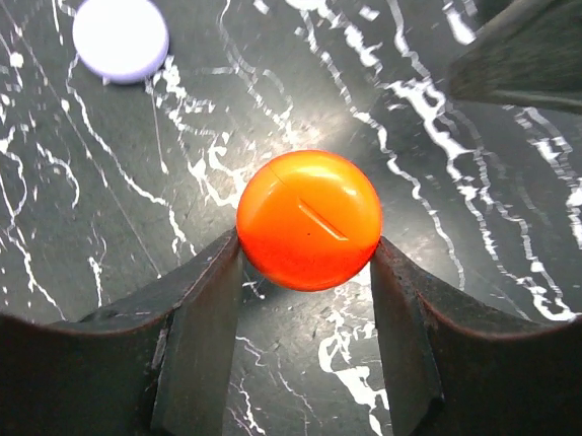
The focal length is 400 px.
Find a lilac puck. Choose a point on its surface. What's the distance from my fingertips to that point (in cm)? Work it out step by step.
Where the fingertips would meet: pixel (307, 246), depth ≈ 14.9 cm
Lilac puck: pixel (120, 30), depth ≈ 21.3 cm
Ahead = object depth - fingertip depth = 21.3 - 14.9 = 6.4 cm
Right of the fingertips ≈ -10.2 cm
Down from the fingertips ≈ -10.8 cm
Distance = √(ahead² + right² + down²) = √(6.4² + (-10.2)² + (-10.8)²) = 16.2 cm
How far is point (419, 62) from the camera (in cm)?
26.0
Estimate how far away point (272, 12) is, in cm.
24.7
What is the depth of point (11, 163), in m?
0.218
